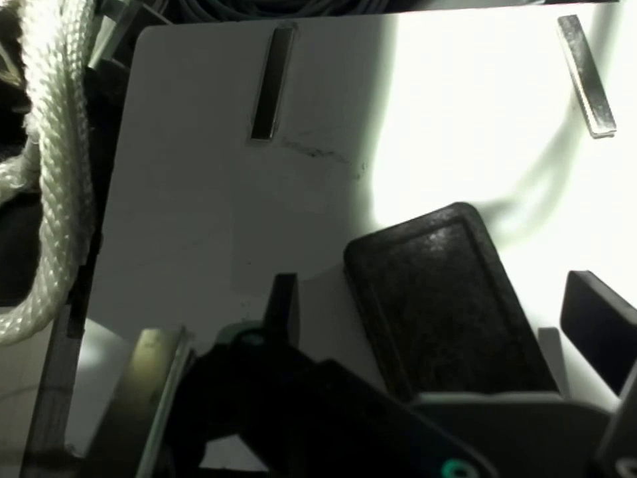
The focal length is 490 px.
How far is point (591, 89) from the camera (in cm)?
20.7
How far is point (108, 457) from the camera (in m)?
0.079
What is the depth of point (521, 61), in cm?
21.7
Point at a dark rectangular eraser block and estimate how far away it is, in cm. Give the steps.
Pixel: (454, 344)
Edges: (371, 347), (513, 292)
Apparent size = sqrt((513 - 371)^2 + (347 - 292)^2) = 152 px
Physical size ≈ 5.5 cm
Depth = focal length * physical size / apparent size = 490 * 5.5 / 152 = 17.7 cm
